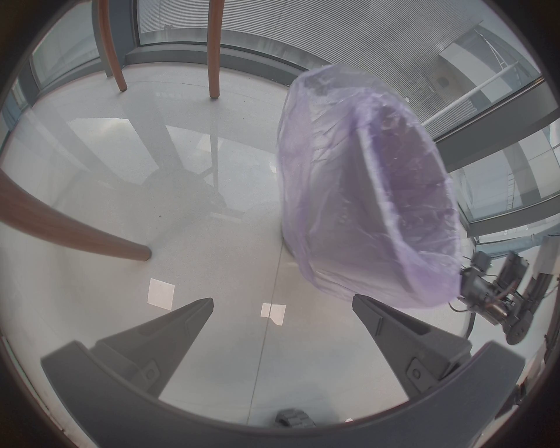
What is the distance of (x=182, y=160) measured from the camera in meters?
0.259

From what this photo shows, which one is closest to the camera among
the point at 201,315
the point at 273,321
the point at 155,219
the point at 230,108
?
the point at 201,315

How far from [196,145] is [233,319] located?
1.168 feet

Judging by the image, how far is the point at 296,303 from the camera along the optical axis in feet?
0.933

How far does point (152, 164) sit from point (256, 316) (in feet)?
1.201

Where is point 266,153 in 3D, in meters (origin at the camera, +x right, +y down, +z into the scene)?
(-0.032, -0.161, 0.323)

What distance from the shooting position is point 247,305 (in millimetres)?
255

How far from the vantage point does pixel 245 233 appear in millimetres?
277

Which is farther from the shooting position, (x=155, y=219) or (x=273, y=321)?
(x=273, y=321)

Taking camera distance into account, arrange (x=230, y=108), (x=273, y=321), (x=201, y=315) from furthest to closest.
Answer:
(x=230, y=108) > (x=273, y=321) > (x=201, y=315)

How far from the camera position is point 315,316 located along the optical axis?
0.958ft

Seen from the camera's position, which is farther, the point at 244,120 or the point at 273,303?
the point at 244,120

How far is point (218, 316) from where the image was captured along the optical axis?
0.773 feet

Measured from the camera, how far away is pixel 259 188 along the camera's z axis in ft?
0.990

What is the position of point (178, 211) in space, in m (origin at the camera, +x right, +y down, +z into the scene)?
(-0.187, -0.024, 0.243)

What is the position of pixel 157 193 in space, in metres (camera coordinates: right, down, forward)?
(-0.232, -0.059, 0.234)

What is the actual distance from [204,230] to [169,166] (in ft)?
0.508

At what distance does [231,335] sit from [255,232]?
0.664 feet

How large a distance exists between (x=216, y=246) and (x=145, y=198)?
16.9 centimetres

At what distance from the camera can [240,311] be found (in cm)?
24.9

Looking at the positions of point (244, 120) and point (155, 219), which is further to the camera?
point (244, 120)

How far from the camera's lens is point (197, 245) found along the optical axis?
0.245m

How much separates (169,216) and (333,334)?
43.2cm
